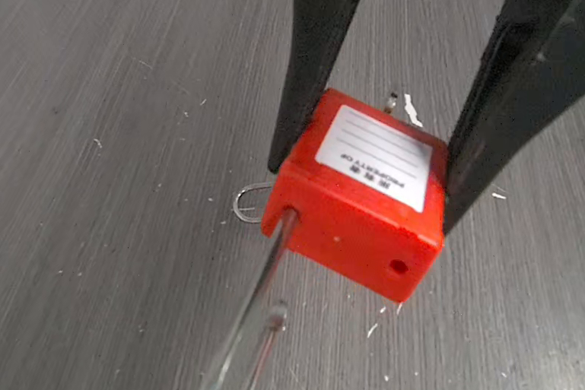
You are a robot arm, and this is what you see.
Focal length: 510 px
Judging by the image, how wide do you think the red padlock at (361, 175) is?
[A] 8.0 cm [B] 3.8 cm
B
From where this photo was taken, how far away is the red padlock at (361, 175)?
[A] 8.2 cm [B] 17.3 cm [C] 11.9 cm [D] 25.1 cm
C
